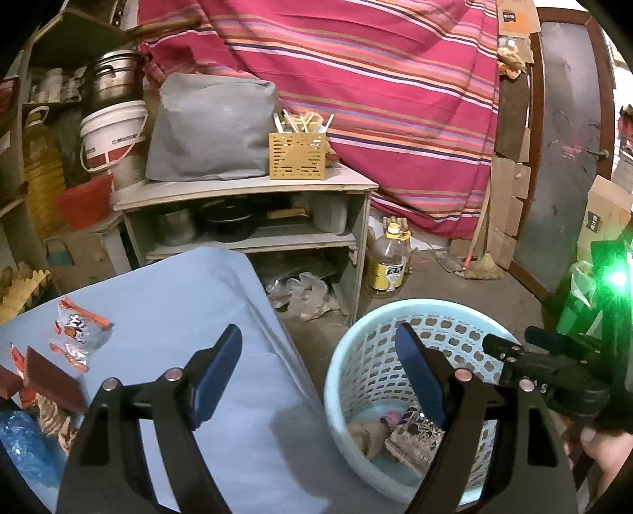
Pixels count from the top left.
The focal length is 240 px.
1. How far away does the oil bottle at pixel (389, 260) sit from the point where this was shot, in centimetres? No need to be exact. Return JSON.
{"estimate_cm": 101}
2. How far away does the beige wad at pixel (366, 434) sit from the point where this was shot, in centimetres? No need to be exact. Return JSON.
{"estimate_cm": 29}
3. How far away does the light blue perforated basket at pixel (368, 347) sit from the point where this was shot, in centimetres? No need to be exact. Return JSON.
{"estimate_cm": 28}
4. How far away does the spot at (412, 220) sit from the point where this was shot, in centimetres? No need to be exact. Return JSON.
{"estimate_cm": 121}
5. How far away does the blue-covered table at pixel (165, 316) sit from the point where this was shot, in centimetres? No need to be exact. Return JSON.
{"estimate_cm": 27}
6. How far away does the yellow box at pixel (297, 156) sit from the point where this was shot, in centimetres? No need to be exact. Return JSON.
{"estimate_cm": 61}
